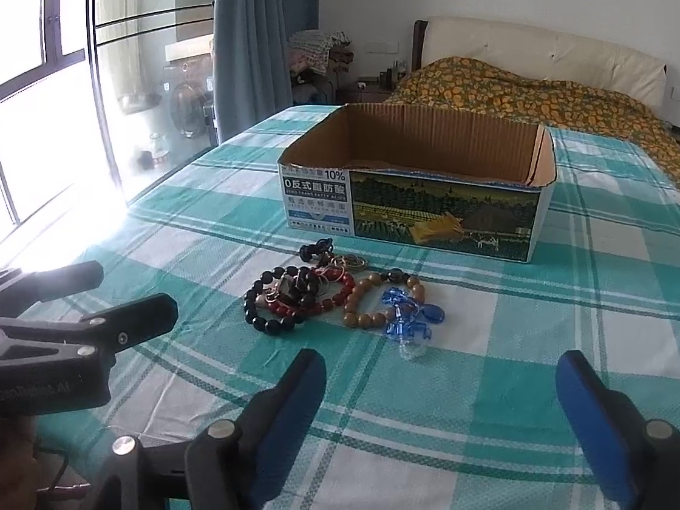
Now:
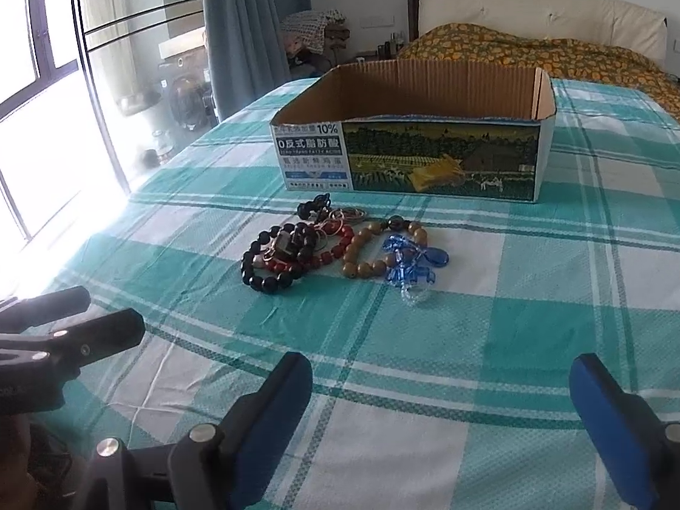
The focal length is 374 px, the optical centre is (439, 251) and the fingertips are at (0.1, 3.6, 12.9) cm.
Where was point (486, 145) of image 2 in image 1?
[487, 207]
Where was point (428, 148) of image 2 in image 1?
[431, 205]
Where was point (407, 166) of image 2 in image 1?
[409, 219]
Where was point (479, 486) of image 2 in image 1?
out of view
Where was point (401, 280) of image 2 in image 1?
[399, 335]
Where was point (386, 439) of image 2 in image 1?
[382, 484]
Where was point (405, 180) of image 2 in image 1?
[406, 232]
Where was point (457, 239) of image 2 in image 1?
[453, 296]
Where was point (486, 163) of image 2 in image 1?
[485, 223]
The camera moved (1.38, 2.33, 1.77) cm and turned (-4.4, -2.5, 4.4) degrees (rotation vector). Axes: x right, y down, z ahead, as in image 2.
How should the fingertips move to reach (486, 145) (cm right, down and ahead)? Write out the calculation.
Same point in image 1: (487, 207)
Lens distortion: too large to triangulate
Estimated depth ≈ 32.5 cm
Right of the camera ≈ 4.3 cm
Down from the camera ≈ -9.5 cm
From the fingertips = (right, down, depth) − fingertips = (4.3, -9.5, 32.5) − (0.1, 3.6, 12.9) = (4.2, -13.1, 19.6) cm
Between the fingers? no
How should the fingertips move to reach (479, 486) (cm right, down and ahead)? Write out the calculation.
Same point in image 1: out of view, so can't triangulate
Estimated depth ≈ 16.2 cm
Right of the camera ≈ 2.0 cm
Down from the camera ≈ 11.9 cm
From the fingertips = (right, down, depth) − fingertips = (2.0, 11.9, 16.2) − (0.1, 3.6, 12.9) = (1.9, 8.3, 3.3) cm
Between the fingers? no
